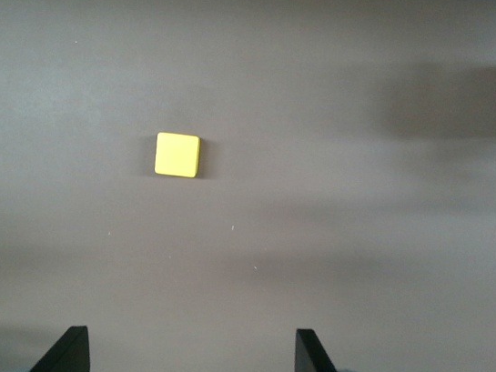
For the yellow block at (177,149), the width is 0.050 metres.
